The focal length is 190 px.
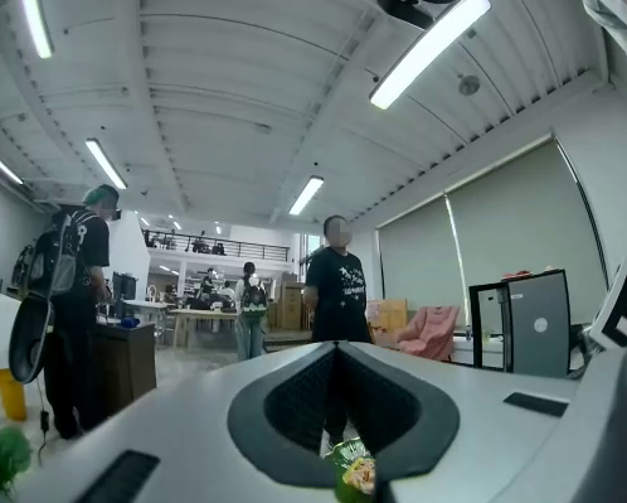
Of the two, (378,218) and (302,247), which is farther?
(302,247)

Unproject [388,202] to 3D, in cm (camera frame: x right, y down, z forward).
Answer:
(143.2, -95.4, 341.5)

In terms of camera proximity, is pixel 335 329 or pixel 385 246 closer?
pixel 335 329

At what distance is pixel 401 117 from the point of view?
1716 millimetres

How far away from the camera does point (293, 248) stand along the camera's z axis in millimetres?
5385

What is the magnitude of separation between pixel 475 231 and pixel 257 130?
3156 millimetres

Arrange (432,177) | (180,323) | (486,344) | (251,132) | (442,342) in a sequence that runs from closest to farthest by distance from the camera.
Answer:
(486,344), (442,342), (251,132), (432,177), (180,323)

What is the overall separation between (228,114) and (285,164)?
1052 millimetres

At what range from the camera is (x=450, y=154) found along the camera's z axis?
2.121 metres

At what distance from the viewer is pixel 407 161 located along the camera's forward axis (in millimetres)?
2419

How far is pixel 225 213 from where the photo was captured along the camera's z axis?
3943 mm

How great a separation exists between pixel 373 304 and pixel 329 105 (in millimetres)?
2635

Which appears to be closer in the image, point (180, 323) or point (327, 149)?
point (327, 149)

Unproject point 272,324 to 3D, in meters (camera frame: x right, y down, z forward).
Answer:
(-1.124, 1.971, 4.954)

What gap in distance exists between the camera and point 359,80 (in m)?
1.276

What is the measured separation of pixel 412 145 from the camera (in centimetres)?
209.4

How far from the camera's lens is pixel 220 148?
2.247 meters

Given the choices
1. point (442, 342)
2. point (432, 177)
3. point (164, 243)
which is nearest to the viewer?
point (442, 342)

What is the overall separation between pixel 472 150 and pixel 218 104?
10.297 feet

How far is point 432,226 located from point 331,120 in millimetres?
2279

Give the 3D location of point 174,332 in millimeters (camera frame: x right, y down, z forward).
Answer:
(-2360, 1344, 2729)

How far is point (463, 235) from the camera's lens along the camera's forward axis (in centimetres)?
227.0

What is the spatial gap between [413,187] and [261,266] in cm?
412.5
